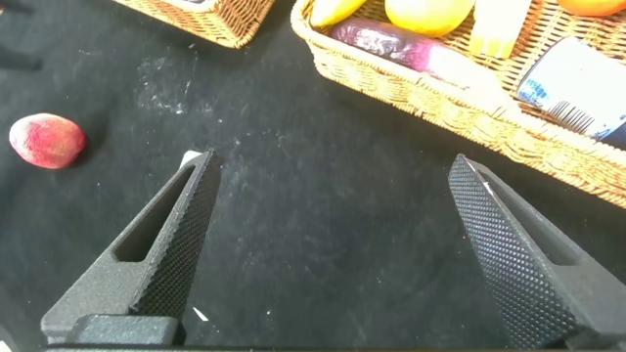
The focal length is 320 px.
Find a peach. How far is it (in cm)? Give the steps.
Location: (46, 140)
Edges: (38, 166), (55, 114)
Span in the image = √((55 − 38)² + (166 − 114)²) = 55 px
Actual span ≈ 6.9 cm
Distance = focal length × actual span / span in the image = 320 × 6.9 / 55 = 40.1 cm
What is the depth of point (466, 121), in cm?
24.4
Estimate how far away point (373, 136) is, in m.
0.30
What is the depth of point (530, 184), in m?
0.24
